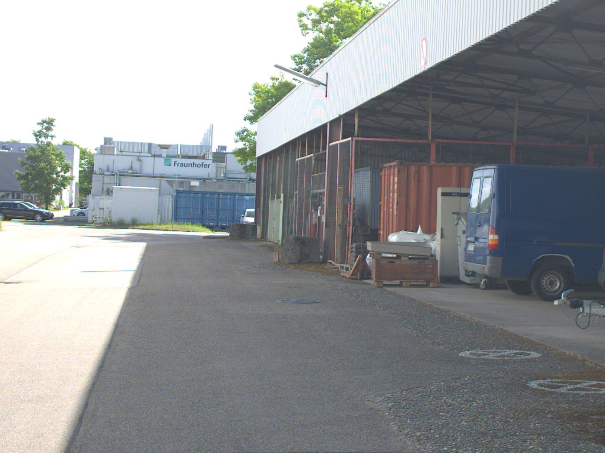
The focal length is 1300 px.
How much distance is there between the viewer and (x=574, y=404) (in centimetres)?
1012

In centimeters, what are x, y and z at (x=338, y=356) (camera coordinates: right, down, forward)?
(37, 133, 1324)

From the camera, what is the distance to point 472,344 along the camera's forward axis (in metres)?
14.6

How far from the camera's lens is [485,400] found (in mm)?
10349

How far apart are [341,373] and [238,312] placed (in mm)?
6531

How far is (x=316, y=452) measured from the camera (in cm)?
817

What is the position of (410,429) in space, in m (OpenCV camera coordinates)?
(0.76, 1.42, 9.08)

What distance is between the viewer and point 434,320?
1790 centimetres

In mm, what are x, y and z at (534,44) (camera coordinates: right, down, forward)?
(4970, -3887, 27742)

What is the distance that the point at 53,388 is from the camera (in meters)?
10.8

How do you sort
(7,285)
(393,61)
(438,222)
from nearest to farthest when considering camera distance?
(7,285) < (393,61) < (438,222)

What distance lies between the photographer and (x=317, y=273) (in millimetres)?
29542

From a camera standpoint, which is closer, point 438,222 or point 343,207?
point 438,222

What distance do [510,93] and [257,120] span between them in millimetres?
35099

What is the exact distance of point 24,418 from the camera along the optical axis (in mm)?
9272

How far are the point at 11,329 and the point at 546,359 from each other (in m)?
6.41

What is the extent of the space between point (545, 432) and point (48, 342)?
6982 mm

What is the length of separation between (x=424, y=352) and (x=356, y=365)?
157 cm

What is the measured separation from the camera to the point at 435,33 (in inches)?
876

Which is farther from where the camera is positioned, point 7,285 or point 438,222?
point 438,222

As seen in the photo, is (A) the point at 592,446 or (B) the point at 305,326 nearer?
(A) the point at 592,446

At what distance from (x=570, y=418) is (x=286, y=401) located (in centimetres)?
223

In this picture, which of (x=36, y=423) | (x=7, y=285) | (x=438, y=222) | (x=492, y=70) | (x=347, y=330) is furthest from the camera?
(x=492, y=70)
